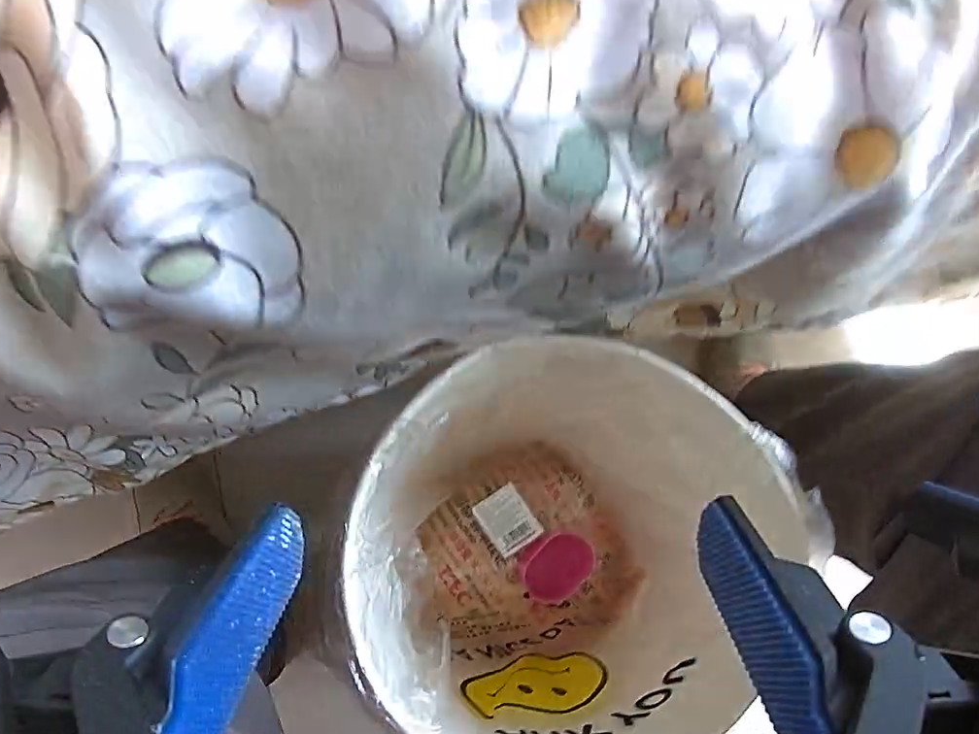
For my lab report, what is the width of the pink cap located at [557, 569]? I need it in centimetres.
I'd put it at 6.8 centimetres.
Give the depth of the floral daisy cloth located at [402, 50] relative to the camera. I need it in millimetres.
Its depth is about 96 millimetres.
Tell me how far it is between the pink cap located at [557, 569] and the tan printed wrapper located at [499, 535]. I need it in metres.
Around 0.060 metres, point to point.
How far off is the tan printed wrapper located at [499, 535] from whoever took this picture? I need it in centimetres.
48.3 centimetres, roughly.
